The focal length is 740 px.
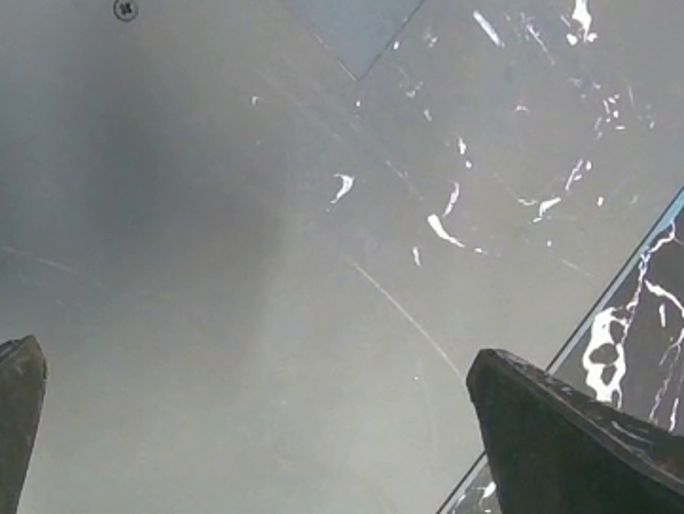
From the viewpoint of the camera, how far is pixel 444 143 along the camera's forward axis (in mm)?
229

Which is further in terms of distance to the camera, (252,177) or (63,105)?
(252,177)

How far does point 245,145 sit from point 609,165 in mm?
130

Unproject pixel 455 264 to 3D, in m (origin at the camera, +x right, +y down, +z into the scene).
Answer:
(0.036, 0.003, 0.241)

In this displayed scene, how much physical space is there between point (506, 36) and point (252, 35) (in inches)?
3.22

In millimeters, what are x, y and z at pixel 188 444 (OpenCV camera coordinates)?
(-45, 55, 213)

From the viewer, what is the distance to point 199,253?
7.97 inches

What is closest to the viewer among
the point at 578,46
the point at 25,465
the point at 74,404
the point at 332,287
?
the point at 25,465

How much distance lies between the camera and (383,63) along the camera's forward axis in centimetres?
21.5

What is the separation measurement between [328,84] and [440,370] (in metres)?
0.10

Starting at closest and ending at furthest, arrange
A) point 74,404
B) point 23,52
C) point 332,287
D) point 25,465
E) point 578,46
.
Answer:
point 25,465
point 23,52
point 74,404
point 332,287
point 578,46

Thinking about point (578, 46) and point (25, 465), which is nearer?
point (25, 465)

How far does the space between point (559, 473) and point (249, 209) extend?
4.71 inches

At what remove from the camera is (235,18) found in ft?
0.64

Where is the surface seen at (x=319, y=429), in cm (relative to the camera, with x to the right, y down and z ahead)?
(-0.7, 5.4, 23.1)

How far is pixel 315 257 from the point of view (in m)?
0.22

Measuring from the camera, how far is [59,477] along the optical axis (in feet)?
0.65

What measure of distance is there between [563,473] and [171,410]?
128mm

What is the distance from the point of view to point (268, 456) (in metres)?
0.23

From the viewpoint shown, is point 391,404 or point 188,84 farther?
point 391,404

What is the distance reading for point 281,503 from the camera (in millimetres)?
231

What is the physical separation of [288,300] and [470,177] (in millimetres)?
70

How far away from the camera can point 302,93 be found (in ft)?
0.68
